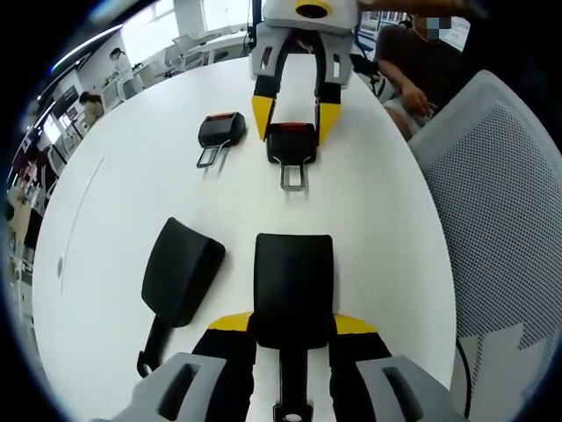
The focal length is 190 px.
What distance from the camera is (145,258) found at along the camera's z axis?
0.147 metres

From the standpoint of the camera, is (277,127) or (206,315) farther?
(277,127)

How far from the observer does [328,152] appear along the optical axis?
196 millimetres

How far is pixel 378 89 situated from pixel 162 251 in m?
1.028

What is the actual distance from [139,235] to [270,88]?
20.9 centimetres

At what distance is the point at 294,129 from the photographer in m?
0.174

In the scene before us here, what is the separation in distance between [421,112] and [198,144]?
704 millimetres

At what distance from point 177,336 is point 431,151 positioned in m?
0.351

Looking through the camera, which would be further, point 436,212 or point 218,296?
point 436,212

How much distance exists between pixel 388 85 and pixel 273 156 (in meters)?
0.855

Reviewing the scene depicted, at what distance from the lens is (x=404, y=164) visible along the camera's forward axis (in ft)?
0.626

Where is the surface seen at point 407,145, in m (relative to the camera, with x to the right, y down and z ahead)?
(0.171, -0.113, 0.209)

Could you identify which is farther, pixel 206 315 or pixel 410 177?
pixel 410 177

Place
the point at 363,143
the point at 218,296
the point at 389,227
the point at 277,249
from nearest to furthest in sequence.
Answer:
the point at 277,249
the point at 218,296
the point at 389,227
the point at 363,143

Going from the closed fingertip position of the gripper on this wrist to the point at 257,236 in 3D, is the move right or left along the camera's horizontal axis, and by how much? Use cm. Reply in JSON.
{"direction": "left", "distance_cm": 2.3}

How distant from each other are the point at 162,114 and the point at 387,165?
412 mm

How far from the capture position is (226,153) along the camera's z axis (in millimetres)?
199

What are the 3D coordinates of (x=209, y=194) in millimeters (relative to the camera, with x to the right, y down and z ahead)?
(-81, -30, 175)

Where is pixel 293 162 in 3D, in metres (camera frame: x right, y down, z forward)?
(0.005, -0.062, 0.179)

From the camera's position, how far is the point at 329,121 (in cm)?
16.5

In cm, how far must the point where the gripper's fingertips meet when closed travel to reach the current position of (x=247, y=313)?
3.2

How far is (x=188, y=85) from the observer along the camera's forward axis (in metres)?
0.325

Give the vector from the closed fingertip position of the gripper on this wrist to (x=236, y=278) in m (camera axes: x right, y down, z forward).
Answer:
(-0.046, -0.015, 0.026)

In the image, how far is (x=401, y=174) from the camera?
0.184 meters

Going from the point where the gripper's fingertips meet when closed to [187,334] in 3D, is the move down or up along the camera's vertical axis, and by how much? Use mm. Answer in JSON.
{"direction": "down", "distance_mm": 35}

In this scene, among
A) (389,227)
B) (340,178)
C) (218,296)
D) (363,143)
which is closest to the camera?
(218,296)

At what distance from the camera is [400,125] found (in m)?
0.539
